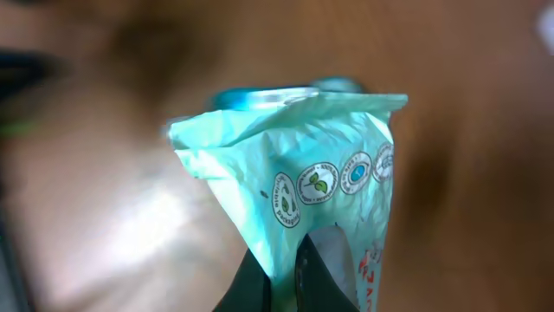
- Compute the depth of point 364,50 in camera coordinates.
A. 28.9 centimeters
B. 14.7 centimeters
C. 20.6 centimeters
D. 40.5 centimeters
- A
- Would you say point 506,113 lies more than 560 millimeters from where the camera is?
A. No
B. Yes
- A
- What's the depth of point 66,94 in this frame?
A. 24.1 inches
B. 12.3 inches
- B
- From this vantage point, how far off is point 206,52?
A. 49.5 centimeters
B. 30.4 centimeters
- B
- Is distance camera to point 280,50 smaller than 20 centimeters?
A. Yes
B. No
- B
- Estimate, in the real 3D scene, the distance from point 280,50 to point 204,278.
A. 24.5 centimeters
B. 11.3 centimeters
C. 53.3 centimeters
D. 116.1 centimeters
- A
